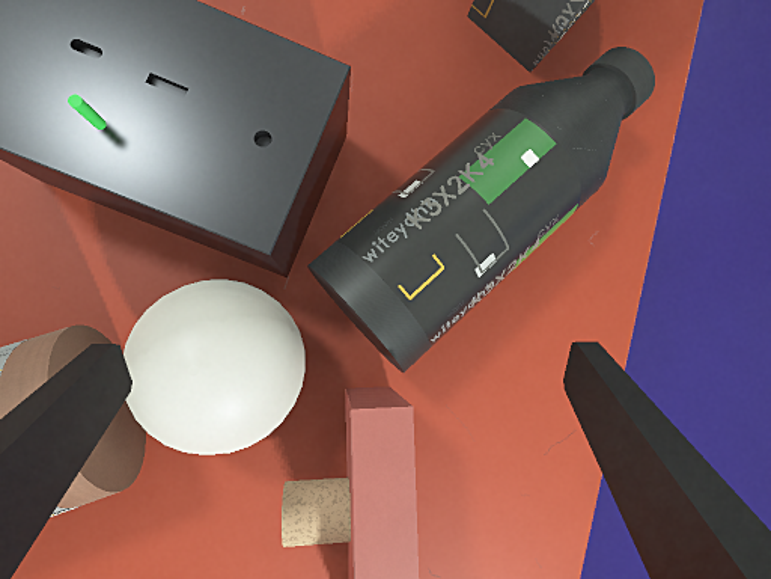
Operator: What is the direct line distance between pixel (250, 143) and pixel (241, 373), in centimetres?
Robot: 8.0
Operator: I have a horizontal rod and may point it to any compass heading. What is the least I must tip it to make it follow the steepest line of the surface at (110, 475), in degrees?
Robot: 90
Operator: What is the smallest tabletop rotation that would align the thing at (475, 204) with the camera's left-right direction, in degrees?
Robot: 42
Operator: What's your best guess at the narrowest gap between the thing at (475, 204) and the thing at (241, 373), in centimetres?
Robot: 1.9
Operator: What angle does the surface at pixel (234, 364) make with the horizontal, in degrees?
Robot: 23
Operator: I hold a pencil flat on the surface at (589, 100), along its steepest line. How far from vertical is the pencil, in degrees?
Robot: 63
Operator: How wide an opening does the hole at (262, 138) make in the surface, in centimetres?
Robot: 0.6
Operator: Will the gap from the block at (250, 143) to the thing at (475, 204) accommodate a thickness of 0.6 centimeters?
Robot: yes
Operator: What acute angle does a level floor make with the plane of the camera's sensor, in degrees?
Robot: 9
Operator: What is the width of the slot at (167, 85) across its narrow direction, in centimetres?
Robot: 0.4
